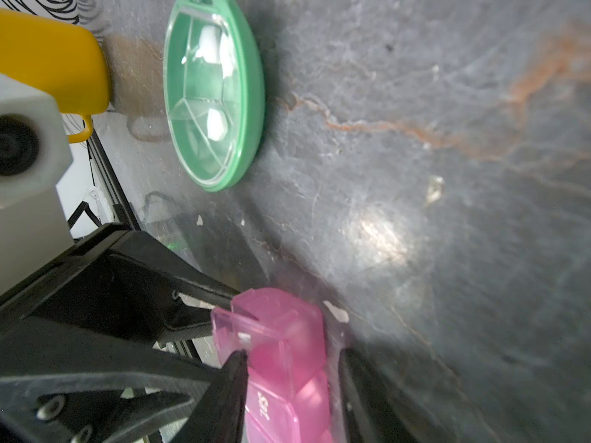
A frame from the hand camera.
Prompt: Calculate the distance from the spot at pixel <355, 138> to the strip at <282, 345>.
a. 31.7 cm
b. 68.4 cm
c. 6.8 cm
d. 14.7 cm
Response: c.

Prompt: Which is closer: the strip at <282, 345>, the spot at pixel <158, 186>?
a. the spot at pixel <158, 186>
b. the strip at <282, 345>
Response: b.

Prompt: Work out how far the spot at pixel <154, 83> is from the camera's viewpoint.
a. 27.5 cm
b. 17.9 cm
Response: b.

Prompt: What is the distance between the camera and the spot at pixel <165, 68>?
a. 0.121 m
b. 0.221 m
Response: a.

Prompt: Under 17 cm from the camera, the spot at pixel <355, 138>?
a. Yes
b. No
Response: a.

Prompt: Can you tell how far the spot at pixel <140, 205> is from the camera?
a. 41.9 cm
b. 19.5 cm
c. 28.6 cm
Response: c.

